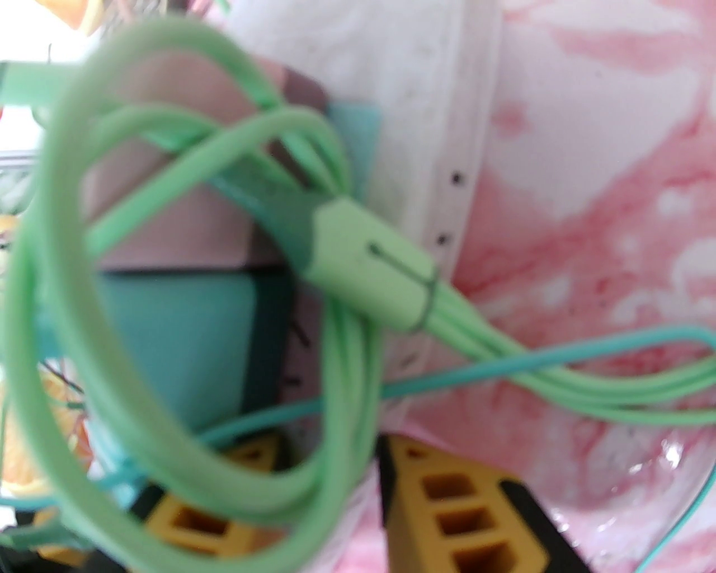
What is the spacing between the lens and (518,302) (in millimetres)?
81

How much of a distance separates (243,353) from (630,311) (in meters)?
0.087

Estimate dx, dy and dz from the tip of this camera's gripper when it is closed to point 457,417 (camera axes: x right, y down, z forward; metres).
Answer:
(0.031, -0.009, 0.003)

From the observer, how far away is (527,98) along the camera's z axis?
7.3cm

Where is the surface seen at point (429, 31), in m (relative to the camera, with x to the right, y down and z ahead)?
(0.018, -0.045, 0.058)

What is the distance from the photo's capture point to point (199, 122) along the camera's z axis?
4.7cm

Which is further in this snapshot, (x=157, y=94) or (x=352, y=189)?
(x=352, y=189)

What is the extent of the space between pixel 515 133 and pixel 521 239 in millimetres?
25

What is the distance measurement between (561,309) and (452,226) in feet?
0.108

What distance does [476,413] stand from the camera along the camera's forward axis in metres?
0.089

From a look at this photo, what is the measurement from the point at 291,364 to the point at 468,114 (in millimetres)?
68

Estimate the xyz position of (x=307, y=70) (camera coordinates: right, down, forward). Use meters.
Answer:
(-0.006, -0.045, 0.075)

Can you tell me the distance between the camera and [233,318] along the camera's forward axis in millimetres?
70

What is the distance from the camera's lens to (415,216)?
2.61 inches

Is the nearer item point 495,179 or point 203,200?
point 203,200

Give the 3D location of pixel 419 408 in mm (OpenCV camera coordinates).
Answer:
(24, 39, 100)

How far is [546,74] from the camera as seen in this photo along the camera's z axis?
0.069 meters

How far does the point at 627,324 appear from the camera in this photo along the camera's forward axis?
0.064 meters

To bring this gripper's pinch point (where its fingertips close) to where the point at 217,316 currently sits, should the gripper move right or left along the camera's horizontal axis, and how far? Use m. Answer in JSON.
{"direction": "left", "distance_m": 0.024}

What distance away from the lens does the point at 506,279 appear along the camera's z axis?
0.271ft

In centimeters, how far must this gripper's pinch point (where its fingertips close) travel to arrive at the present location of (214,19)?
19.5

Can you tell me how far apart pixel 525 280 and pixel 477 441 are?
0.046 meters

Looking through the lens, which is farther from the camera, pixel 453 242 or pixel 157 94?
pixel 453 242

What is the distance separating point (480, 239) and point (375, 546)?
0.404 feet

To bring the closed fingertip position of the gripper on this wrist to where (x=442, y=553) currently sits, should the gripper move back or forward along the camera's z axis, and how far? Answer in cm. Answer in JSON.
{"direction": "back", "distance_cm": 4.7}
